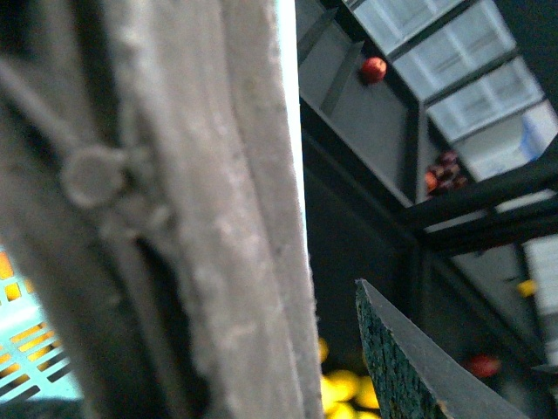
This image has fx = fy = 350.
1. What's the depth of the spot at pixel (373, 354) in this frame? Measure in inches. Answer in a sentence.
In camera coordinates, the spot at pixel (373, 354) has a depth of 3.5 inches.
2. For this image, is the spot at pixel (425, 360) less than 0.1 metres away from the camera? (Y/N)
Y
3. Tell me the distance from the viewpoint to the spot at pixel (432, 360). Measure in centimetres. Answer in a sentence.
The spot at pixel (432, 360) lies at roughly 7.0 centimetres from the camera.
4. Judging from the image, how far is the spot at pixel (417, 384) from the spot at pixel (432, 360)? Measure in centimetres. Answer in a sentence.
The 3D distance between the spot at pixel (417, 384) and the spot at pixel (432, 360) comes to 0.6 centimetres.
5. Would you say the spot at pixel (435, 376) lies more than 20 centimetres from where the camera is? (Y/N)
N
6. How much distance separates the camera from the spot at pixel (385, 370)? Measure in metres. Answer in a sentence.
The camera sees the spot at pixel (385, 370) at a depth of 0.081 metres.
